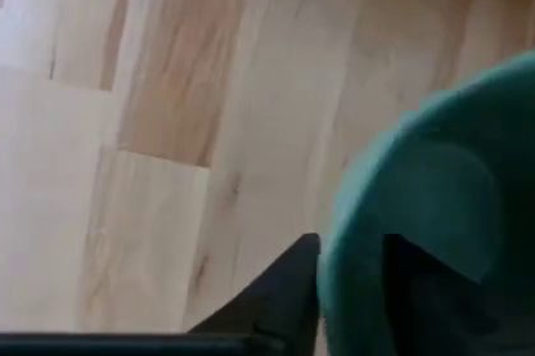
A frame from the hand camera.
how far forward along the gripper's axis is the green mug at pixel (522, 203) relative to the finger tips
Answer in metres. Reply in plain English.
0.037 m more.
Do we move right or left to line up with the green mug at pixel (522, 203)? Reply in plain English.
Right!
